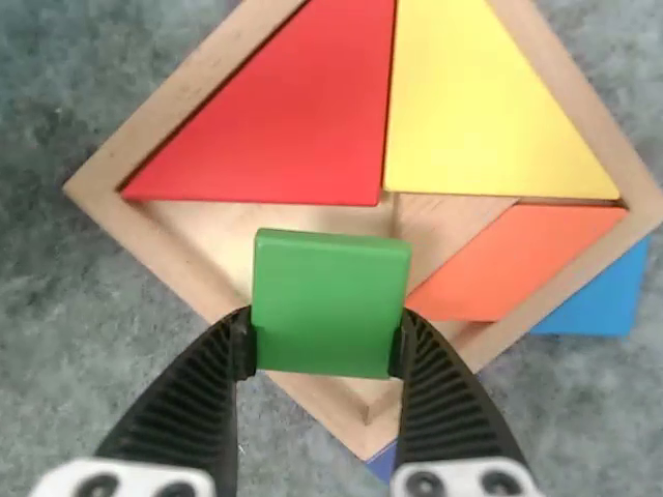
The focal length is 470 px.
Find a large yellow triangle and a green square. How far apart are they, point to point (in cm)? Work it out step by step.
Large yellow triangle: at (480, 128), depth ≈ 12.6 cm
Green square: at (327, 290), depth ≈ 11.1 cm
Difference in the image plane ≈ 5.8 cm
Depth difference = 12.6 − 11.1 = 1.5 cm
Straight-line distance = √(difference in the image plane² + depth difference²) = √(5.8² + 1.5²) = 6.0 cm
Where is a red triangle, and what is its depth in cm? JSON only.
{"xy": [291, 134], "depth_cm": 12.3}
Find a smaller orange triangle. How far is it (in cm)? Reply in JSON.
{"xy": [523, 249], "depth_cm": 13.6}
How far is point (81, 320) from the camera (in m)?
0.141
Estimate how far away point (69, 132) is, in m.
0.128
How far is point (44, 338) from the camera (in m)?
0.141
